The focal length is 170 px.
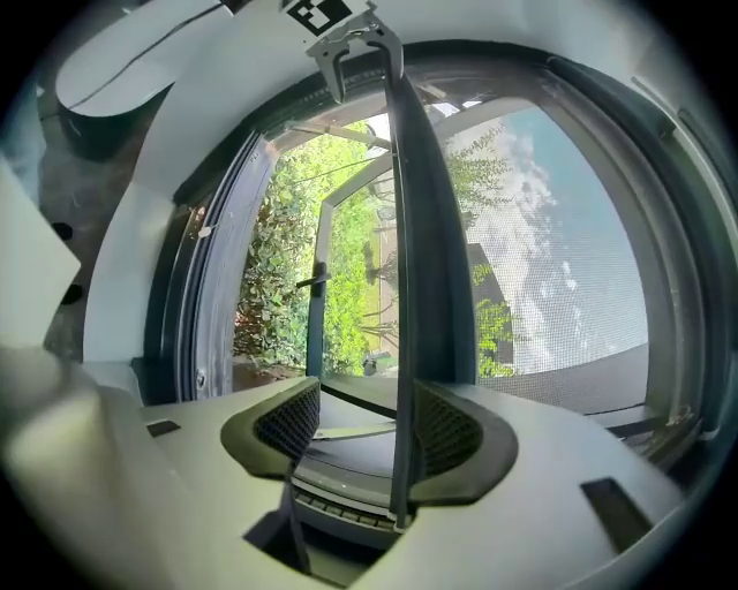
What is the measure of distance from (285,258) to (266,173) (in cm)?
29.1

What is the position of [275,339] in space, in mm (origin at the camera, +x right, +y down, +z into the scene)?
(-304, 157, 528)

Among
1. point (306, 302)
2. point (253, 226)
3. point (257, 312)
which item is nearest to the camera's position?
point (253, 226)

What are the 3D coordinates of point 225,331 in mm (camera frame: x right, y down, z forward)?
(-299, 83, 305)

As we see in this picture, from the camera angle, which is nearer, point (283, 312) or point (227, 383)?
point (227, 383)

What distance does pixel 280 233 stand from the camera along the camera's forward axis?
58.6 cm

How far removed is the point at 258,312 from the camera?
50.2cm

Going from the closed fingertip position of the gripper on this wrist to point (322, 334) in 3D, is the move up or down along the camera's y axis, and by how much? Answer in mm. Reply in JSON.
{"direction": "down", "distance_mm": 80}

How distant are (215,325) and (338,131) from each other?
555 millimetres

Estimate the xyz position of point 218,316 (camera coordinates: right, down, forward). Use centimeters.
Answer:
(-30.0, 4.9, 28.9)

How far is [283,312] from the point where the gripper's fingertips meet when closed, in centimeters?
53.7

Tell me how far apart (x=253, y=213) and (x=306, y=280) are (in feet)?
0.760

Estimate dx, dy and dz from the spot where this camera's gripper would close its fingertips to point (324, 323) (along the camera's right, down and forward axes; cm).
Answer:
(-12.6, 4.5, 42.6)

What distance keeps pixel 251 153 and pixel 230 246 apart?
24.5 cm

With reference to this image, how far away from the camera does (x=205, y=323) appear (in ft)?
0.824

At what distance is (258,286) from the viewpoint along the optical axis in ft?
1.667

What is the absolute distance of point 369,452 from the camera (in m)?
0.197

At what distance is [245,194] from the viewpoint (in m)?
0.336

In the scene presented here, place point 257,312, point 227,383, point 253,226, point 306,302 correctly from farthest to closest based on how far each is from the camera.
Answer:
1. point 306,302
2. point 257,312
3. point 253,226
4. point 227,383

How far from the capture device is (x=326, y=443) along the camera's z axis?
0.213 m

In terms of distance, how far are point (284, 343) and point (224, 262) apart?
0.345 meters

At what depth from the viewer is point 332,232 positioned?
0.584m

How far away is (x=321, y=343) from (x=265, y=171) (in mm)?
544

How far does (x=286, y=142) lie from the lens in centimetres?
39.1

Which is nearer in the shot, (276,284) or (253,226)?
(253,226)
